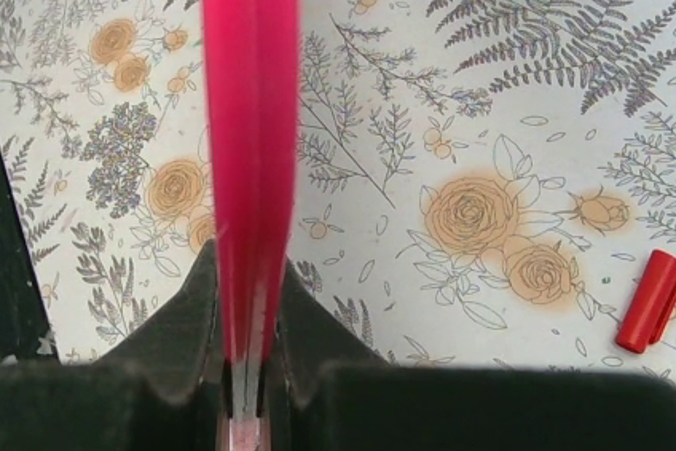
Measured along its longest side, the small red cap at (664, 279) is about 4 cm.
